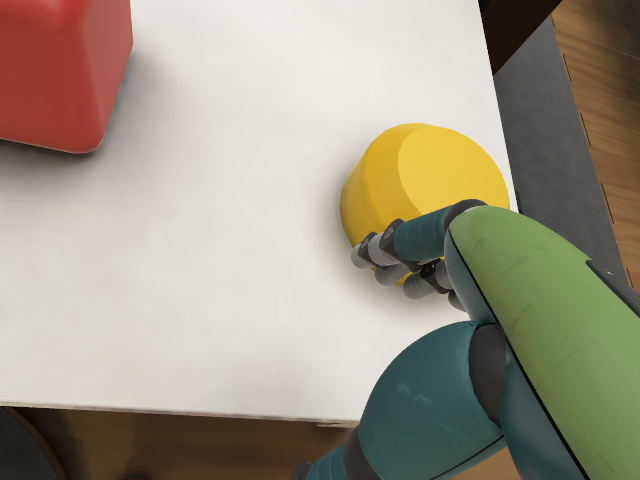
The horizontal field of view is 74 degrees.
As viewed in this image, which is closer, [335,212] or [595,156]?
[335,212]

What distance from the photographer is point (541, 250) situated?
4.00 inches

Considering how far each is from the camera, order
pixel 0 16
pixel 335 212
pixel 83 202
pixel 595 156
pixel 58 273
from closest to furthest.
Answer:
pixel 0 16, pixel 58 273, pixel 83 202, pixel 335 212, pixel 595 156

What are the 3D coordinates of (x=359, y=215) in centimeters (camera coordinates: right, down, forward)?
(3.1, -1.9, 33.6)

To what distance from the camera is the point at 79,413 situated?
60.1 cm

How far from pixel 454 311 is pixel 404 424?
28.6cm

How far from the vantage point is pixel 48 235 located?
0.939 feet

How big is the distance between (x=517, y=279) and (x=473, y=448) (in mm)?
38

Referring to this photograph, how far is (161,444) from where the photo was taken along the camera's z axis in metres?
0.617

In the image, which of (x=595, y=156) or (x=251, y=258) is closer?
(x=251, y=258)

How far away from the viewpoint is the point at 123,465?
1.946ft

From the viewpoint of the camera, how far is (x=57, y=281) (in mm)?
277

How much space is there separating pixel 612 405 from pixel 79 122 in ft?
1.013

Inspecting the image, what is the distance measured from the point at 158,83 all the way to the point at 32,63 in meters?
0.141

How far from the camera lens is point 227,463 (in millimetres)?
634

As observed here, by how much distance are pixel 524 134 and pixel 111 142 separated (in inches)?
44.25

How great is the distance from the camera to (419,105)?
459 mm

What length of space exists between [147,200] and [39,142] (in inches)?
3.08

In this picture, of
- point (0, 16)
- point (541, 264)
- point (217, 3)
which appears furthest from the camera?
point (217, 3)

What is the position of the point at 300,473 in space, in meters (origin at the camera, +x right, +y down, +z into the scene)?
(-0.006, 0.076, 0.139)

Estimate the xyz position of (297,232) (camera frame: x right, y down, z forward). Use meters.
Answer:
(-0.018, -0.006, 0.348)

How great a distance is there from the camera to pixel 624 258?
111.0 cm

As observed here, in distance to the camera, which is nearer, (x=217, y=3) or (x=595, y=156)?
(x=217, y=3)
